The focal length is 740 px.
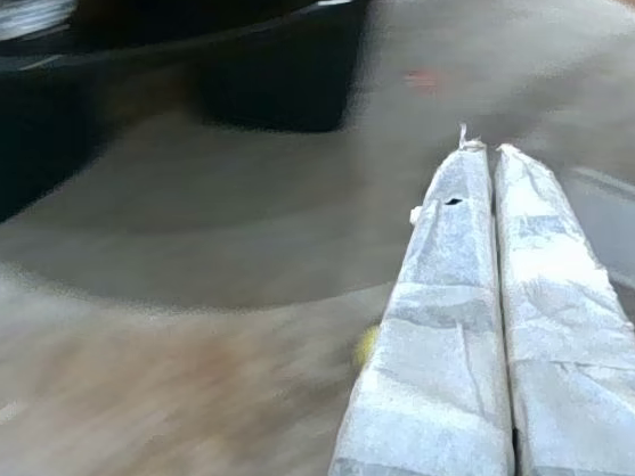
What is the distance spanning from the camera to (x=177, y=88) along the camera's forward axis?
1.215 metres

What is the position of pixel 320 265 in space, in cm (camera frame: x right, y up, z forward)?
(0.7, -3.7, 97.9)

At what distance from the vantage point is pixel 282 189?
1.070 m

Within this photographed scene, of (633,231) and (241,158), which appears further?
(241,158)

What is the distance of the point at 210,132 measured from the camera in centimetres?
114.9

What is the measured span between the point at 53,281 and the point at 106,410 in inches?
7.93

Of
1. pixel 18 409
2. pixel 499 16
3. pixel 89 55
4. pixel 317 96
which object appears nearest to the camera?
pixel 89 55

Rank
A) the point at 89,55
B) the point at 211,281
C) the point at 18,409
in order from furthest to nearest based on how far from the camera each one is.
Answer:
the point at 211,281 → the point at 18,409 → the point at 89,55

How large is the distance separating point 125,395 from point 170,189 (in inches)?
12.59

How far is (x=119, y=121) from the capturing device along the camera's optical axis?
1163 millimetres

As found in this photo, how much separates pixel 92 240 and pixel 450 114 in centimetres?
57.3

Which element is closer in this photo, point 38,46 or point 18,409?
point 38,46

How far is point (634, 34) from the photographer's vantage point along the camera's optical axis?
1.350 m

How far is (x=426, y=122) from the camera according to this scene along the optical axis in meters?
1.173

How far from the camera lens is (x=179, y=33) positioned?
562 mm

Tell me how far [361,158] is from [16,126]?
0.461 m

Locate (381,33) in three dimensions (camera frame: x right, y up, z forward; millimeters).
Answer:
(118, 373, 1336)

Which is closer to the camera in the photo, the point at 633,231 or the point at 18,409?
the point at 18,409

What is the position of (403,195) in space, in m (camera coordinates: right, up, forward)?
(0.125, 0.061, 1.061)

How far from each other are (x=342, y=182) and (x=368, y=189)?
1.58 inches

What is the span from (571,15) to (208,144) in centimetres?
77.1

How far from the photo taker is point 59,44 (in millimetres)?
558

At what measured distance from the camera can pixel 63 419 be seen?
84.2cm
